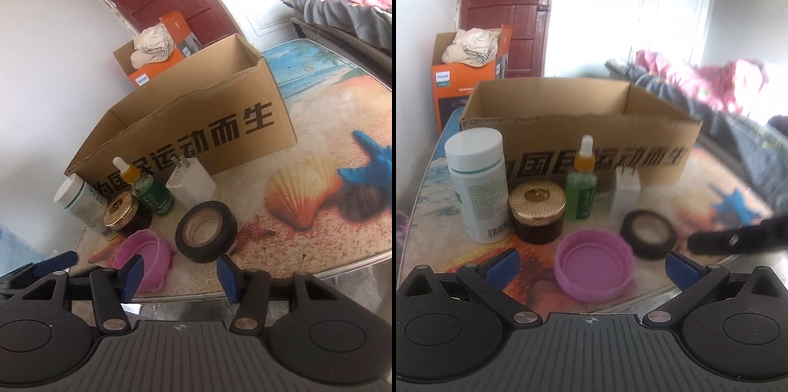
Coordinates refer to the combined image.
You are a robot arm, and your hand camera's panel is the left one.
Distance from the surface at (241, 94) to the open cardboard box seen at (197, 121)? 52 millimetres.
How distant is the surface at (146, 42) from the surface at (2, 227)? 1334 millimetres.
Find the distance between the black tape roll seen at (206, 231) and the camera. 220 millimetres.
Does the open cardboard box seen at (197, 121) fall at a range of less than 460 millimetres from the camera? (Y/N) Y.
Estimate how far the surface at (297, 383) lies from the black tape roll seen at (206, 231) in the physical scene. 187 millimetres.
